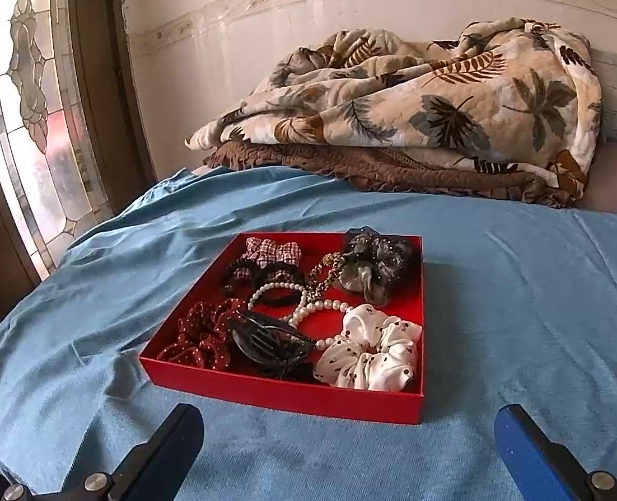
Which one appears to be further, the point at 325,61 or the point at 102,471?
the point at 325,61

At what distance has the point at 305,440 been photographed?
220mm

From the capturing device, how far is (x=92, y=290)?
0.474 metres

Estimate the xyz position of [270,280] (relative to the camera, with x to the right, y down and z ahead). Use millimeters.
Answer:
(-44, 34, 389)

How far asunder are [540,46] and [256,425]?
2.827ft

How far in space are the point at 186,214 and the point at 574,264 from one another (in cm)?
68.8

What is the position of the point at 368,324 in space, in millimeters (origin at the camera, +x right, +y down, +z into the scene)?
(48, 58, 266)

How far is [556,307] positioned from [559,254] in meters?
0.131

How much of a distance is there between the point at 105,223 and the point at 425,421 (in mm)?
744

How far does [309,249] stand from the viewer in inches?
17.53

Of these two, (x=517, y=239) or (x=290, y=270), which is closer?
(x=290, y=270)

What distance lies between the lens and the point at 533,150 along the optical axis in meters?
0.533

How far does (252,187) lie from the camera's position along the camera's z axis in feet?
2.384

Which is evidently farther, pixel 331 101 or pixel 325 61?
pixel 325 61

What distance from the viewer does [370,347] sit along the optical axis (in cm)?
26.9

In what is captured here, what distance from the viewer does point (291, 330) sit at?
0.894 feet

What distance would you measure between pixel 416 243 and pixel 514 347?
0.173 meters

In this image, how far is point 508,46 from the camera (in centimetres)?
55.5

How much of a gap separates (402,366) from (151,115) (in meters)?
1.335

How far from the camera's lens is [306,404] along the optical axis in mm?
236

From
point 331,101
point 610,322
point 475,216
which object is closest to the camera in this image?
point 610,322

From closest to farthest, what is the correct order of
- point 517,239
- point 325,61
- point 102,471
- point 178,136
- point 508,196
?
point 102,471 < point 517,239 < point 508,196 < point 325,61 < point 178,136

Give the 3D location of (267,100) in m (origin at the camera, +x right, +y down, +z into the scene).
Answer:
(-0.105, -0.365, 0.777)
